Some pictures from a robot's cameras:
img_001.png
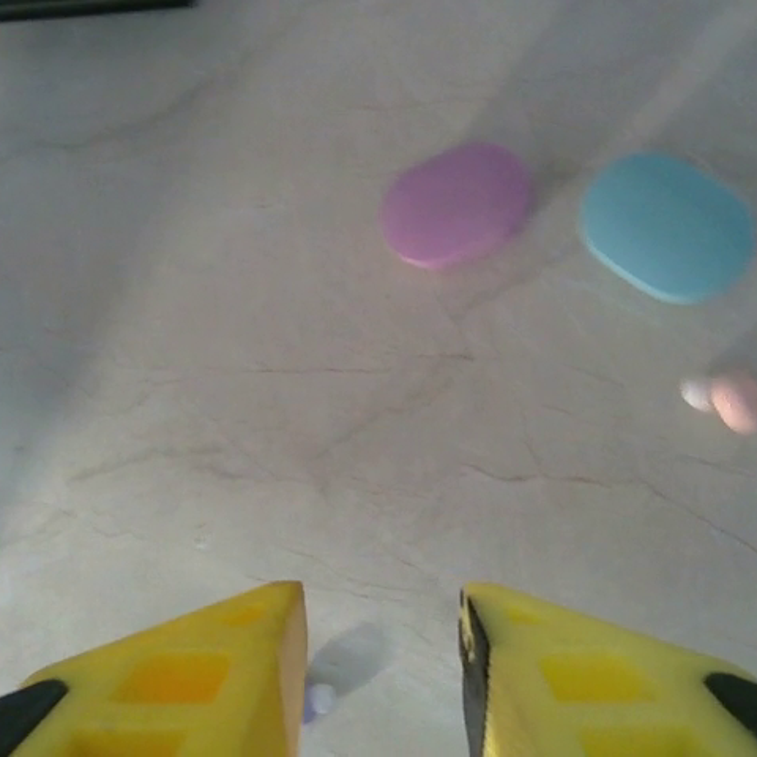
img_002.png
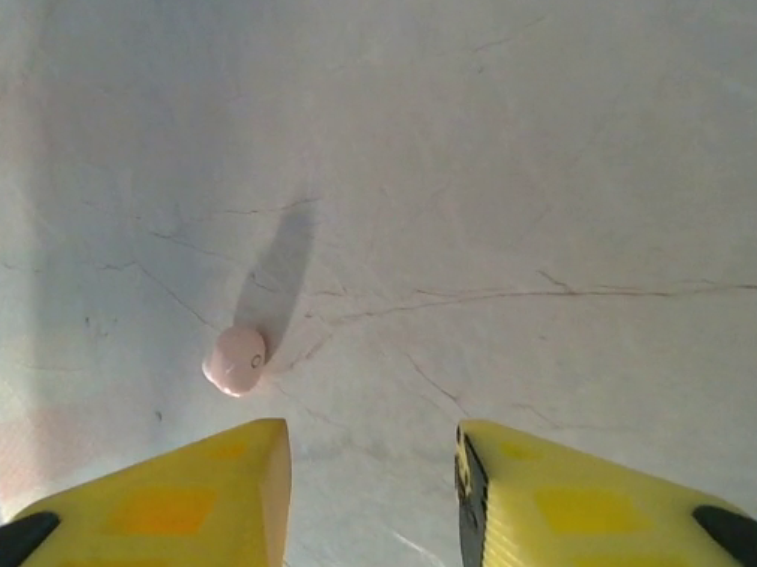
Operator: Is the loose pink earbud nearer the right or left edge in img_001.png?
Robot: right
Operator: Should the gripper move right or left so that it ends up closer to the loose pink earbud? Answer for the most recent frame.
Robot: left
